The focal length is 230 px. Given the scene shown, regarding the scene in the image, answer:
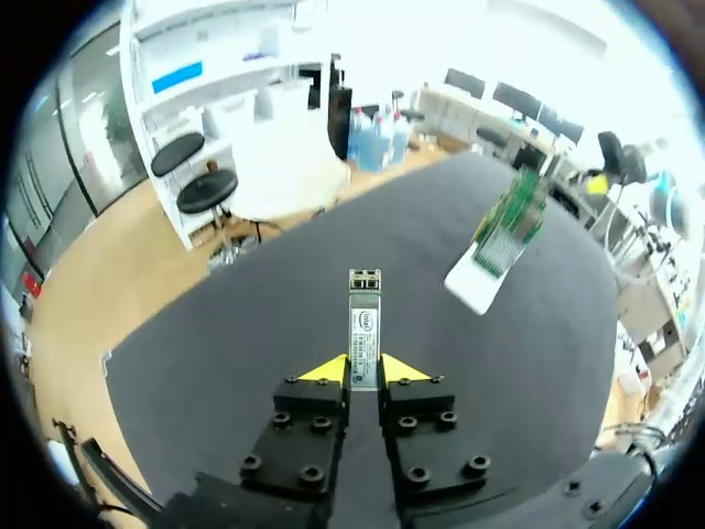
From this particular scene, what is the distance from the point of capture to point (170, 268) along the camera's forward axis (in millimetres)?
1114

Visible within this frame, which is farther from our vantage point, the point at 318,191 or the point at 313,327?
the point at 318,191

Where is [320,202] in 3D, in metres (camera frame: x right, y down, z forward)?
(-0.197, -0.306, 1.013)

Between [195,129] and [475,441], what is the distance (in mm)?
1433

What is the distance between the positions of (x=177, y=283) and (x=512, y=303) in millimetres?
1548

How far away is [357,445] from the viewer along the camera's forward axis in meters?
0.19

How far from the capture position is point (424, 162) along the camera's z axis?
2170mm

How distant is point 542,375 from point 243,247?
4.510 ft

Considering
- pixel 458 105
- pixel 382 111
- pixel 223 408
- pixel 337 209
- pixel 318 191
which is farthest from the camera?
pixel 458 105

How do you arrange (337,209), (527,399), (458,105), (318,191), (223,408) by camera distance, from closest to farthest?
(223,408) → (527,399) → (337,209) → (318,191) → (458,105)

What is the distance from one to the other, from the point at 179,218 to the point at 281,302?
136.3 cm

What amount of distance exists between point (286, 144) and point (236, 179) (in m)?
0.33

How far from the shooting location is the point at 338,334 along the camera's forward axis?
10.44 inches

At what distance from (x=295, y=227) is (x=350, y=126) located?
184.1 centimetres

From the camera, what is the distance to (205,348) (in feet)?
0.73

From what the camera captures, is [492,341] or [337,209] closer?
[492,341]

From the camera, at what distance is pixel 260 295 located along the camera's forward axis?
28.0 centimetres

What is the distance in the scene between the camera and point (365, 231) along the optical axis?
0.37 m

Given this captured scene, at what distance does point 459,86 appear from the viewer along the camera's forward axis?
2.27 meters

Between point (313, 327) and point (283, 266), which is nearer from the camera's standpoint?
point (313, 327)

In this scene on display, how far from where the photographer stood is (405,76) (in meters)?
2.00

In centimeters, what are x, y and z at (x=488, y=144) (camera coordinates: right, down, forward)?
(166.5, -165.5, 242.8)

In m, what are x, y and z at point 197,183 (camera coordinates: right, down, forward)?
(-0.763, -0.396, 0.814)
